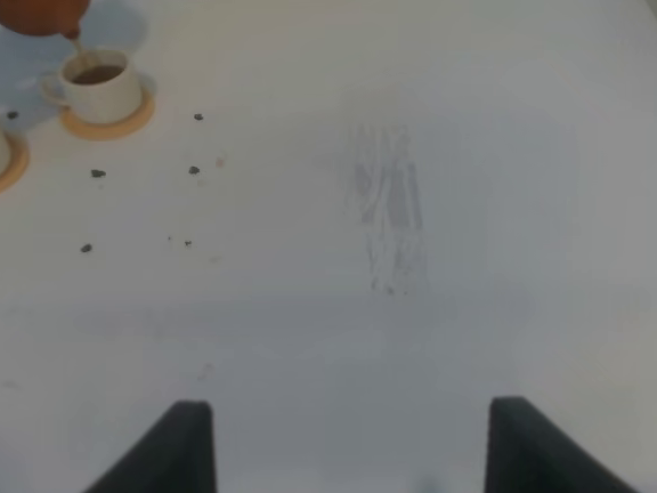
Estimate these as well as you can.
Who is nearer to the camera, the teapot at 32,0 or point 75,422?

point 75,422

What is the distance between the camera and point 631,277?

44.3 cm

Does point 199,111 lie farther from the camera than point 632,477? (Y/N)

Y

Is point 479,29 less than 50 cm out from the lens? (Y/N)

N

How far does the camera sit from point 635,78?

57.6 cm

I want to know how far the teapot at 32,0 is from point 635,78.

46.5 cm

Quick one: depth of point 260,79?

59.1 cm

